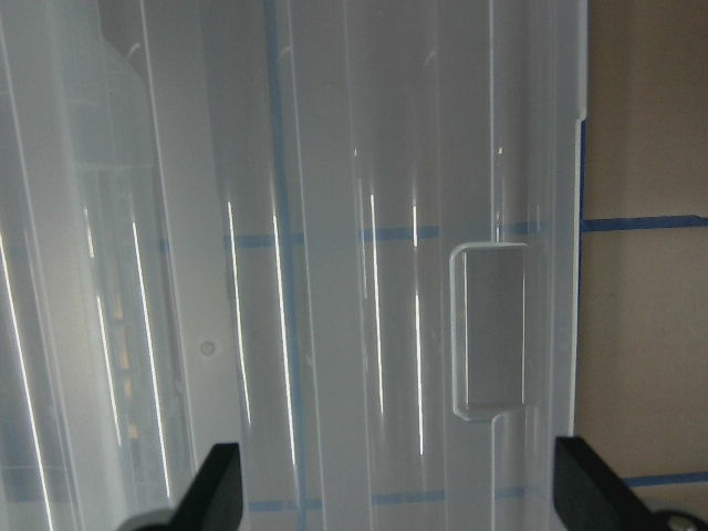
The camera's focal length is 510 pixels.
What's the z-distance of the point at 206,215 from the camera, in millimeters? 411 mm
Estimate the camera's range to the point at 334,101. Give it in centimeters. 40 cm
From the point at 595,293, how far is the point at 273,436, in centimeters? 30 cm
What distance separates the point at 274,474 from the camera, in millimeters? 455 mm
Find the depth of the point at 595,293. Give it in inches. 17 in
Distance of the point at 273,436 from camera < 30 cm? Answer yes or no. no
